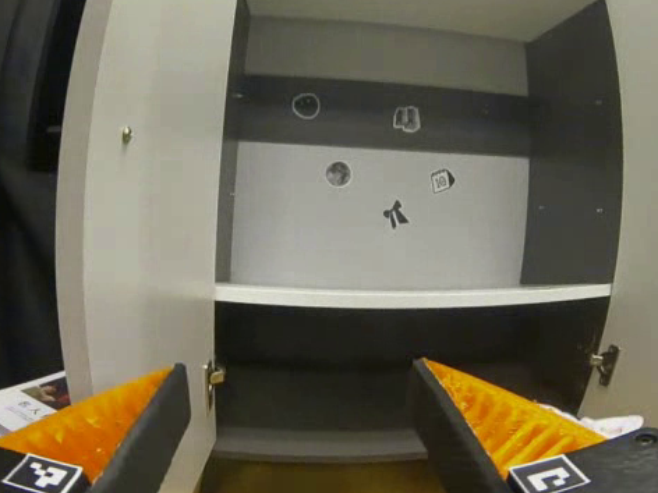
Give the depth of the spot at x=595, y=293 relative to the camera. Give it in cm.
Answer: about 44.9 cm
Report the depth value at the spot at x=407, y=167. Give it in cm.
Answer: about 69.0 cm
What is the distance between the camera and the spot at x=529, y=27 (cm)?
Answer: about 58.8 cm
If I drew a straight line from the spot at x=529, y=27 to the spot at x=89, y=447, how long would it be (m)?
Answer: about 0.777 m
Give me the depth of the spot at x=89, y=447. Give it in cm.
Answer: about 9.8 cm
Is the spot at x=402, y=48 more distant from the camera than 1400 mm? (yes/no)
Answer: no
